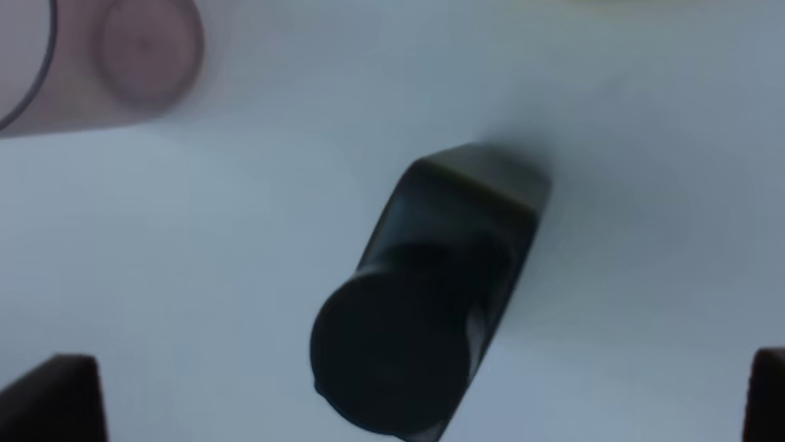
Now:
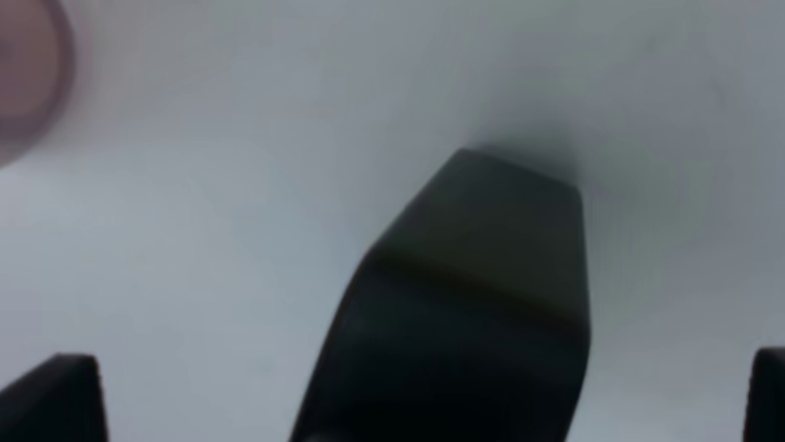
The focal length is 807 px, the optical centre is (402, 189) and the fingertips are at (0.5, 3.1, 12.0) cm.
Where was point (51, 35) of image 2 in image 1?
[187, 35]
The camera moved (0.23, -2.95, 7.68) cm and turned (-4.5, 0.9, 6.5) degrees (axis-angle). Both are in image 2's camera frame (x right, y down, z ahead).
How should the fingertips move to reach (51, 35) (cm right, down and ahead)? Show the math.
In image 1: (187, 35)
Lens distortion: small
Corrected for the turn = (187, 35) rotated by (4.5, -0.9, -6.5) degrees = (149, -6)
Shift in x = 149 - 51 = 98 px
Pixels from centre = 149 - 402 = -253 px
Depth = (focal length * move right - pixels from centre * move ahead) / shift = (807 * 0.23 - (-253) * 7.68) / 98 = (185.61 - (-1943.04)) / 98 = 2128.65 / 98 = 21.7 cm
Right of the camera = (x - centre x) * depth / focal length = (51 - 402) * 21.7 / 807 = -9.4 cm
Down from the camera = (y - centre y) * depth / focal length = (35 - 189) * 21.7 / 807 = -4.1 cm
From the fingertips = (right, down, depth) - fingertips = (-9.4, -4.1, 21.7) - (0.5, 3.1, 12.0) = (-9.9, -7.2, 9.7) cm
Would the fingertips close on that exact spot? no
